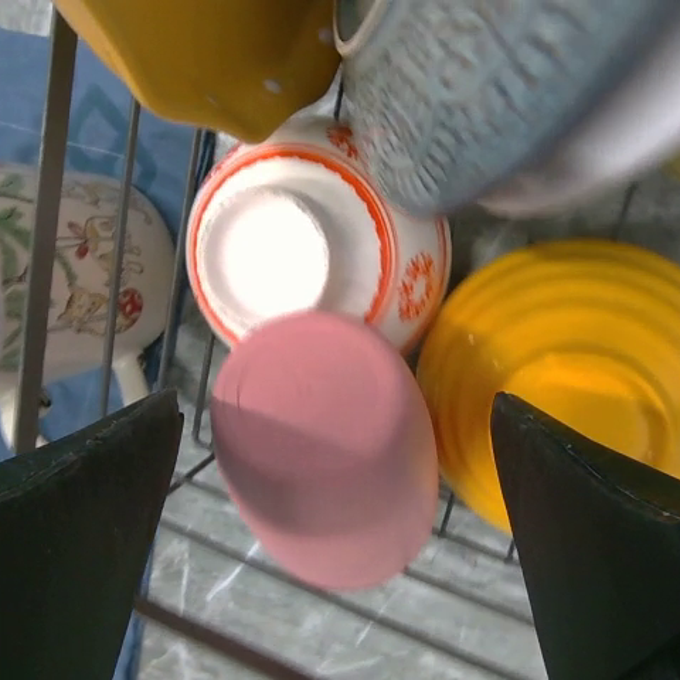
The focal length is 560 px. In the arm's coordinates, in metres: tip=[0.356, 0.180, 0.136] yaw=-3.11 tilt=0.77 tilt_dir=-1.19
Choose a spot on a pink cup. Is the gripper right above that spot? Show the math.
Pink cup: pixel (323, 428)
Going straight down, the gripper lands at: (332, 405)
Offset right in the image ≈ 0.001 m
Offset up in the image ≈ -0.004 m
Image right, in the arm's axes = (cos(yaw), sin(yaw)) = (cos(-3.11), sin(-3.11)) = (-1.000, -0.032)
Image up, in the arm's axes = (-sin(yaw), cos(yaw)) = (0.032, -1.000)
Move = offset right × image right + offset up × image up = 0.001 × (-1.000, -0.032) + (-0.004) × (0.032, -1.000) = (-0.001, 0.004) m
Target = tip + move = (0.356, 0.180) + (-0.001, 0.004) = (0.355, 0.184) m
Length of the move = √((-0.001)² + 0.004²) = 0.004 m
Lined up (within 0.02 m)? 0.004 < 0.02, so yes
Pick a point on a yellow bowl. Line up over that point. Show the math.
Yellow bowl: pixel (591, 329)
Going straight down, the gripper lands at: (332, 405)
Offset right in the image ≈ 0.067 m
Offset up in the image ≈ 0.016 m
Image right, in the arm's axes = (cos(yaw), sin(yaw)) = (cos(-3.11), sin(-3.11)) = (-1.000, -0.032)
Image up, in the arm's axes = (-sin(yaw), cos(yaw)) = (0.032, -1.000)
Move = offset right × image right + offset up × image up = 0.067 × (-1.000, -0.032) + 0.016 × (0.032, -1.000) = (-0.066, -0.018) m
Target = tip + move = (0.356, 0.180) + (-0.066, -0.018) = (0.290, 0.162) m
Length of the move = √((-0.066)² + (-0.018)²) = 0.068 m
Lined up to begin with (within 0.02 m)? 0.068 ≥ 0.02, so no
